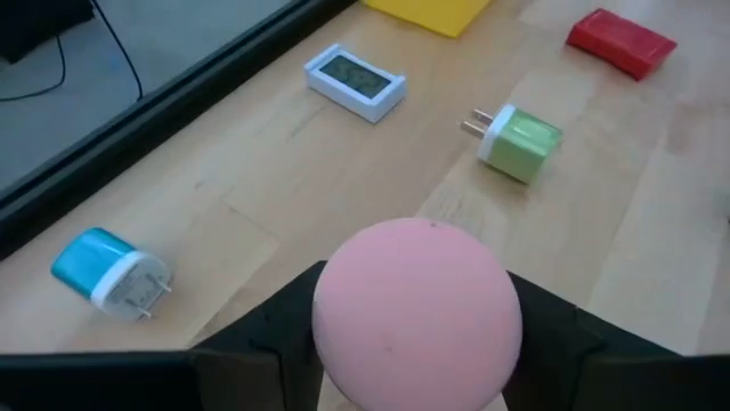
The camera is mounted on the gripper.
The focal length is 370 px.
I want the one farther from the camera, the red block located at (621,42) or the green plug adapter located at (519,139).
It's the red block.
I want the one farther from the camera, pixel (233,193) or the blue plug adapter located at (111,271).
It's pixel (233,193).
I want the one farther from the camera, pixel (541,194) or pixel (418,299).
It's pixel (541,194).
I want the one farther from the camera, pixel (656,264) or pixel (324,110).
It's pixel (324,110).
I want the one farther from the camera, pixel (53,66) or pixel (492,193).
It's pixel (53,66).
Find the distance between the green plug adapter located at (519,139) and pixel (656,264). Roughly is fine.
Just about 9 centimeters.
